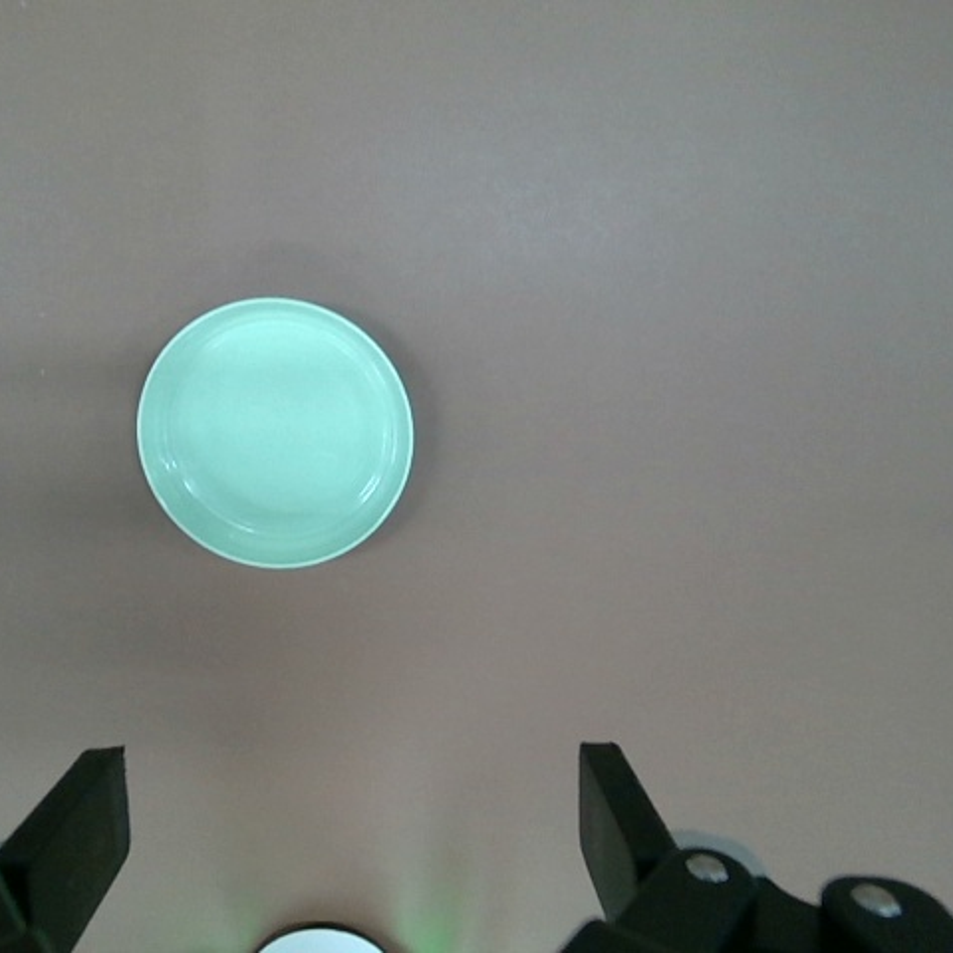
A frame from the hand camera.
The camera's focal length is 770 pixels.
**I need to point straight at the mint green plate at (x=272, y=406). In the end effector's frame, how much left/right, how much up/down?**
It's 8 cm left and 7 cm up.

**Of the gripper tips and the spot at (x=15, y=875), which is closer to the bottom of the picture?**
The spot at (x=15, y=875) is closer to the bottom edge than the gripper tips.

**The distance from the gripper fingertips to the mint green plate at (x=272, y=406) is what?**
The gap is 43 cm.

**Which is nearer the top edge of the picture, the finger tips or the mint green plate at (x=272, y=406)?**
The mint green plate at (x=272, y=406) is nearer the top of the picture than the finger tips.

